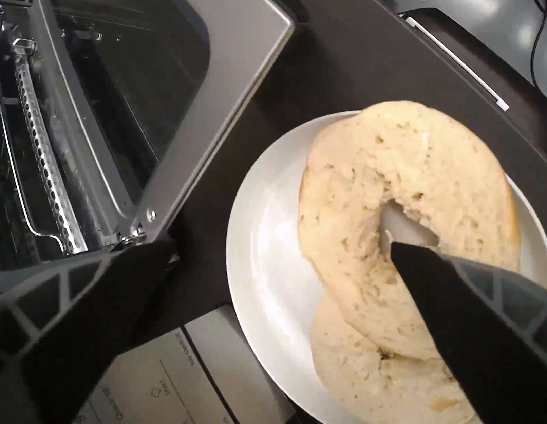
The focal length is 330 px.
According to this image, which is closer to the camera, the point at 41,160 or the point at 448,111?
the point at 448,111

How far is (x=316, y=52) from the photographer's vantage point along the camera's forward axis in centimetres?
18.5

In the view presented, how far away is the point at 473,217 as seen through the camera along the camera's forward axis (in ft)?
0.398

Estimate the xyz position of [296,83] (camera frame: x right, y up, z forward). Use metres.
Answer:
(0.015, 0.079, 0.197)

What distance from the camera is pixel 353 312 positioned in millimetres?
152

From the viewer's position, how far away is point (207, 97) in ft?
0.459

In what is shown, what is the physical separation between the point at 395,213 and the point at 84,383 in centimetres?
13.0

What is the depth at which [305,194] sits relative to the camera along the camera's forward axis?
17.0 cm

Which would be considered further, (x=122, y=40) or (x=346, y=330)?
(x=122, y=40)

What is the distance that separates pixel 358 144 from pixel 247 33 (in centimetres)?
6.9

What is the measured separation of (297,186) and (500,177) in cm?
11.0

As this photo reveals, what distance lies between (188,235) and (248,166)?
89 mm

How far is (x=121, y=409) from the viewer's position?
0.524 ft

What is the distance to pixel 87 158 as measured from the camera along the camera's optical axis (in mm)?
239

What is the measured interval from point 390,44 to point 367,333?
14.3 cm

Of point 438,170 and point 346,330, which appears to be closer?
point 438,170

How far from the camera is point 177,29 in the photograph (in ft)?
0.857

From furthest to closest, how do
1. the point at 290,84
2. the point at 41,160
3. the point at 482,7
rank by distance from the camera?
the point at 482,7
the point at 41,160
the point at 290,84

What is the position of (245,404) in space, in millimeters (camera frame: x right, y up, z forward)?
(-17, -116, 201)

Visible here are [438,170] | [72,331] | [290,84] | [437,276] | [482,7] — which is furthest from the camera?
[482,7]

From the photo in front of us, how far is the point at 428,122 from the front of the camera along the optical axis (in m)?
0.128

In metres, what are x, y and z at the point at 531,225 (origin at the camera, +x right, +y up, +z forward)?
(0.103, -0.008, 0.121)

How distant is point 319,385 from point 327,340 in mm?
39
